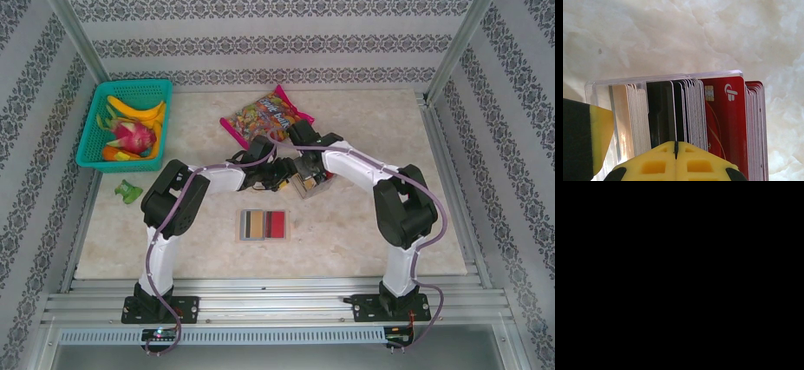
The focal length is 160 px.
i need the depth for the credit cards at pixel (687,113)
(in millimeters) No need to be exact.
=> 93
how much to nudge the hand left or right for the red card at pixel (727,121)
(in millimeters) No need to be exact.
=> right 30
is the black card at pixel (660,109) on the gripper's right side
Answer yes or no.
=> No.
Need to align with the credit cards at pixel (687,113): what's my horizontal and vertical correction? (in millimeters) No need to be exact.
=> right 7, up 20
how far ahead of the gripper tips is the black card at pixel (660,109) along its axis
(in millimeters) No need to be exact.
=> 14
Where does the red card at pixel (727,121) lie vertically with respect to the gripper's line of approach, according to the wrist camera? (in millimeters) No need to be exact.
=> up 16
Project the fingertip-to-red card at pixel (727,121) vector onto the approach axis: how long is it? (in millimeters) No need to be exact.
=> 7
